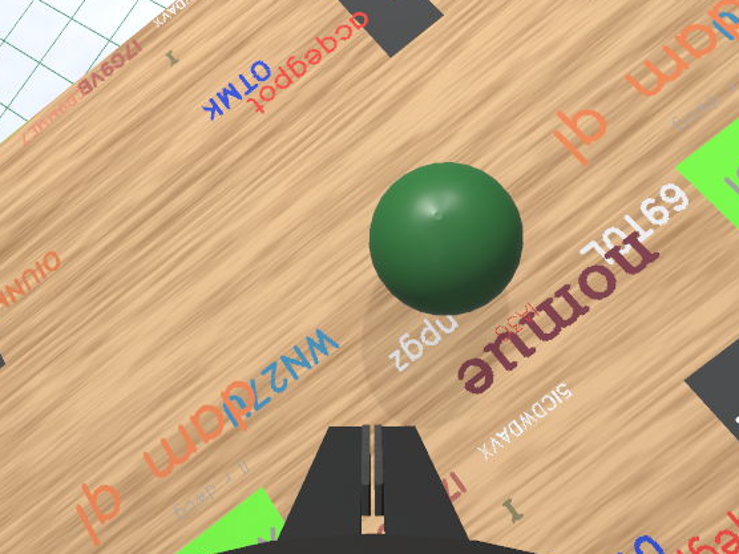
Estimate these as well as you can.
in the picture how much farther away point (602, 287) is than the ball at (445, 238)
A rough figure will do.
about 2 inches
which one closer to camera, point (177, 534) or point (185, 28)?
point (177, 534)
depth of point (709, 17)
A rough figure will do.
about 12 inches
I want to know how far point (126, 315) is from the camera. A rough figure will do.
about 13 inches
